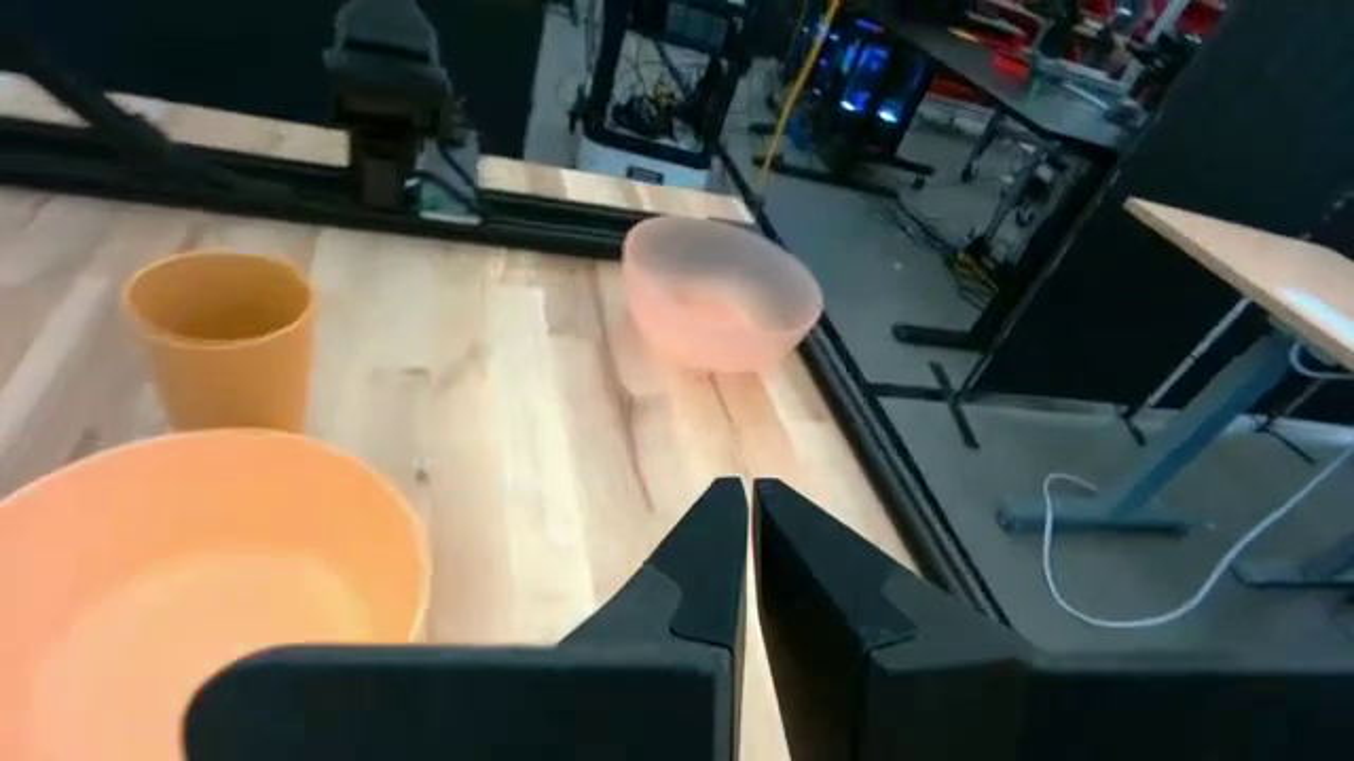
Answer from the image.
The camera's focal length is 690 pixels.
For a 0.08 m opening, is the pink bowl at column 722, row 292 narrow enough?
No
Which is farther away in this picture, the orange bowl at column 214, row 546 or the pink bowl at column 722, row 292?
The pink bowl
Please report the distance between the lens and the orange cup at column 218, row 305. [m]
0.359 m
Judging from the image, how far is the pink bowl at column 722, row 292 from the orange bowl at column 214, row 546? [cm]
47.0 cm
